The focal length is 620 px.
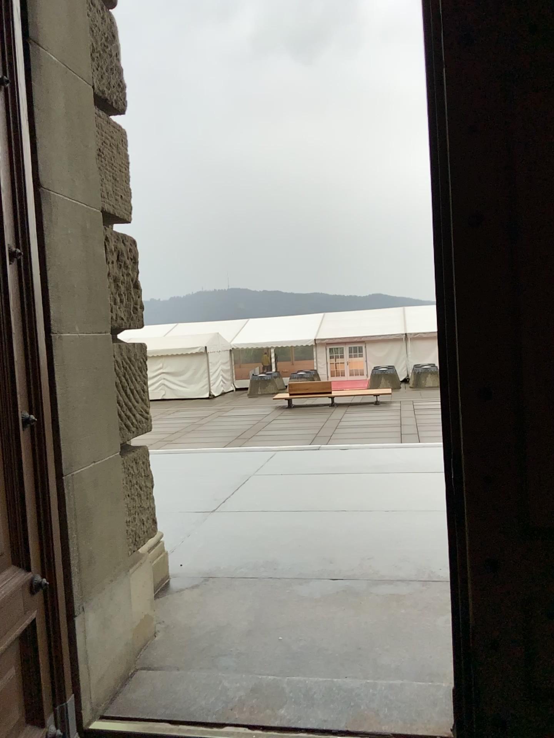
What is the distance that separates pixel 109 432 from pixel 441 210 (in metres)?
1.57

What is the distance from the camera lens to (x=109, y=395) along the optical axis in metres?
2.59

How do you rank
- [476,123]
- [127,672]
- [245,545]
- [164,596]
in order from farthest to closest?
[245,545]
[164,596]
[127,672]
[476,123]

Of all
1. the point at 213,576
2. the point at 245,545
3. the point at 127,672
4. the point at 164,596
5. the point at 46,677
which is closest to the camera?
the point at 46,677

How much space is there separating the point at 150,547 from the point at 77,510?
39.5 inches

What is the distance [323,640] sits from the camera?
111 inches

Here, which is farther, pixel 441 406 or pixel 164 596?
pixel 164 596

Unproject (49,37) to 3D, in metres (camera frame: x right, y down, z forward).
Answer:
(-0.81, -1.17, 2.19)

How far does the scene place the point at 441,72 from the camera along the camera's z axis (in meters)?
1.86

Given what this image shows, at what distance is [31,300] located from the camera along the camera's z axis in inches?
78.6

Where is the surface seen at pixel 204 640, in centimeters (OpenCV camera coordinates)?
(-34, 128, 288)

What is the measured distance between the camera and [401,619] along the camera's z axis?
297 cm

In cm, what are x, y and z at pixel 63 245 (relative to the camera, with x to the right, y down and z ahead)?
(-78, -44, 224)

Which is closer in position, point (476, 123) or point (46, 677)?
point (476, 123)

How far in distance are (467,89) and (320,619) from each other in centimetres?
242

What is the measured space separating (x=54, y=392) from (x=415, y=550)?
8.28 feet

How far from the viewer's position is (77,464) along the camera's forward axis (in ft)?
7.45

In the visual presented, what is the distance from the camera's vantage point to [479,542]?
6.15ft

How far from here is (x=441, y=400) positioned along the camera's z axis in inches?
76.5

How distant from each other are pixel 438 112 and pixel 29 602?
6.37ft

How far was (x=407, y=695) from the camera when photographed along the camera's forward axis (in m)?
2.34

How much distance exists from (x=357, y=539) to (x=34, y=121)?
311cm
